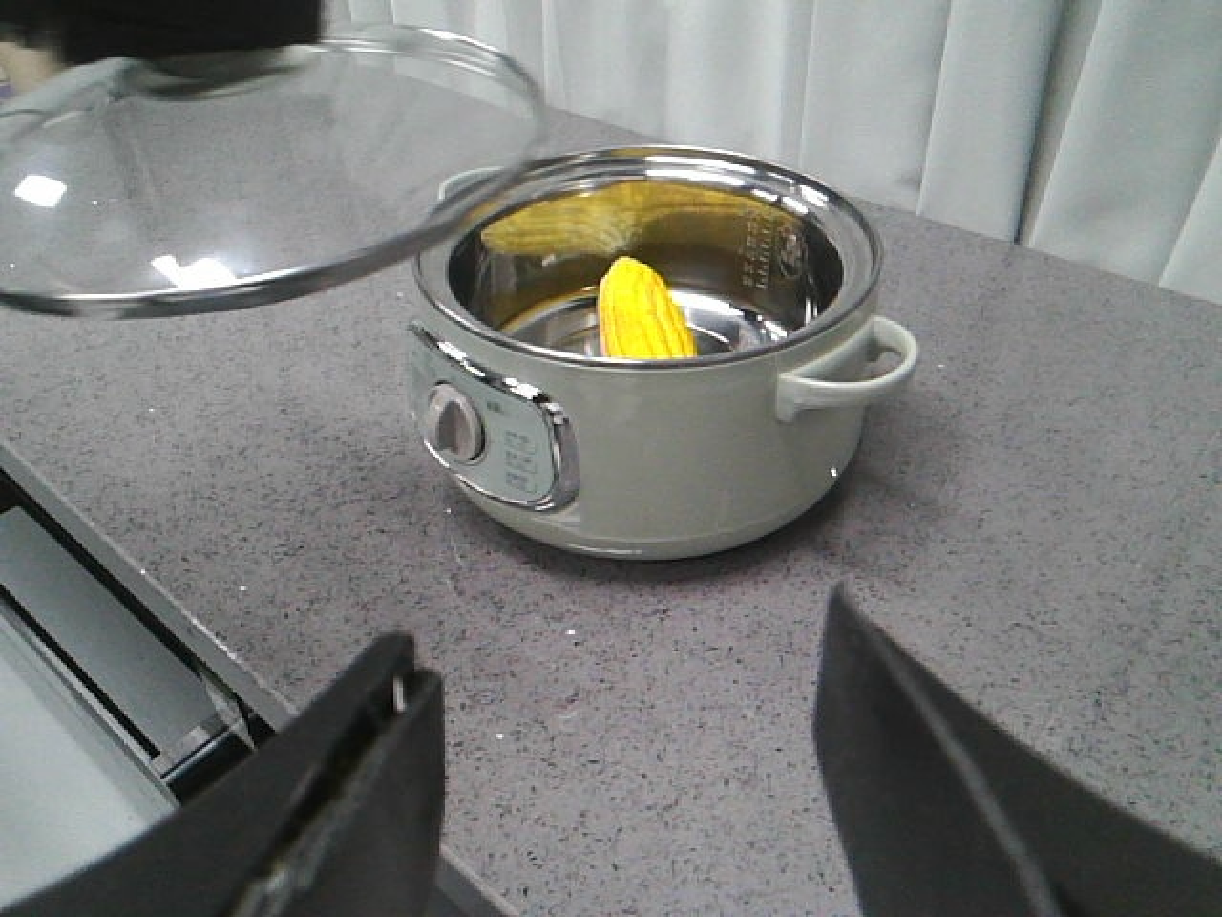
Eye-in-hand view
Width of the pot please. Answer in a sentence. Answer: The estimated width of the pot is 235 millimeters.
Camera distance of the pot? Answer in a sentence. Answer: In this image, the depth of the pot is roughly 416 millimeters.
